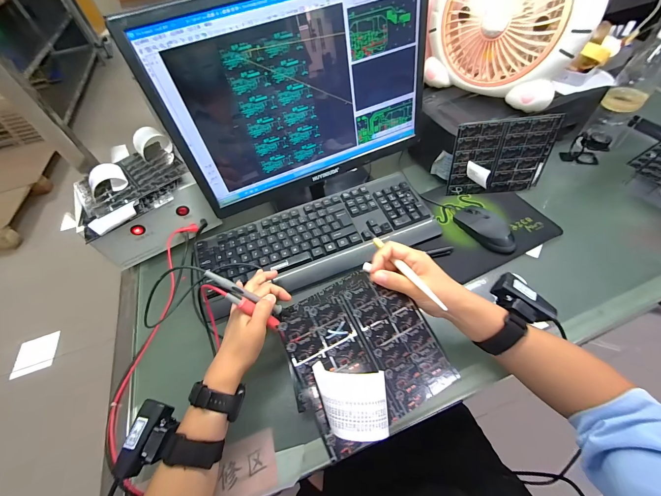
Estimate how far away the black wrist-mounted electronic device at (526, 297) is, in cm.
35.4
